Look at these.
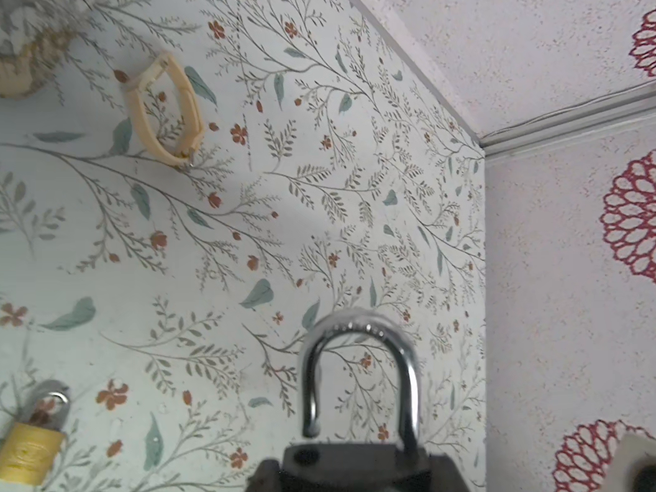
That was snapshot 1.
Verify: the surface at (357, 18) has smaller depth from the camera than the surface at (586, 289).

yes

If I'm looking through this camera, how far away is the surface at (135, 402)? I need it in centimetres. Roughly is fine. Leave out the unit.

27

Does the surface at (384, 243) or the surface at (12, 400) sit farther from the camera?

surface at (384, 243)

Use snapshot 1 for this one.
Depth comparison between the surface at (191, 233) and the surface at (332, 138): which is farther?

surface at (332, 138)

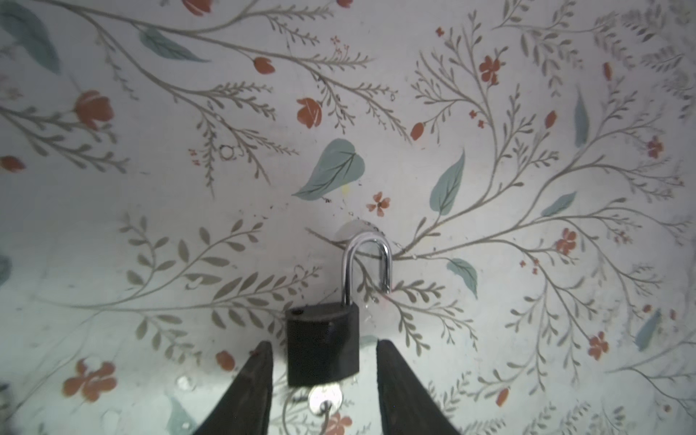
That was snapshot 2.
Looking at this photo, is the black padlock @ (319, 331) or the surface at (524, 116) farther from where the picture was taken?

surface at (524, 116)

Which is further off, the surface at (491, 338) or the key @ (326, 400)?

surface at (491, 338)

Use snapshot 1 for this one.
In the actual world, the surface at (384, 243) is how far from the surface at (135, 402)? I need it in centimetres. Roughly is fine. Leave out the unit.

30

